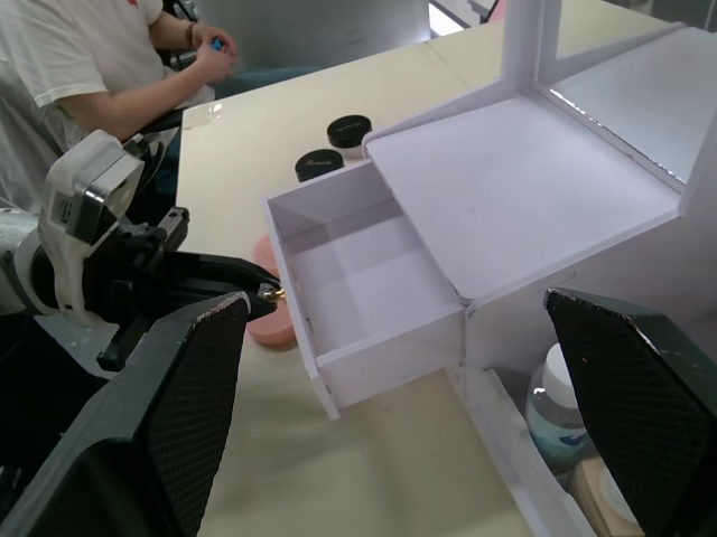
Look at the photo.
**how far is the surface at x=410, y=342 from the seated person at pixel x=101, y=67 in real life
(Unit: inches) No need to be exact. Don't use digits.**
Forty-one inches

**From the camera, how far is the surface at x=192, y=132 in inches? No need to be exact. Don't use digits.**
Twenty-five inches

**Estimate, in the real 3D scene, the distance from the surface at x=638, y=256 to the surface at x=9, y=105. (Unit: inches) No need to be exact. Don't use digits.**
Forty-five inches

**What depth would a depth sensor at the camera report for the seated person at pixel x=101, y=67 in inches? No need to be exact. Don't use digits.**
Thirty-seven inches

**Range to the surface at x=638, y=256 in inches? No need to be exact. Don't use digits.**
Eight inches

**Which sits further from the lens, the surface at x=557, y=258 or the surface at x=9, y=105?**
The surface at x=9, y=105

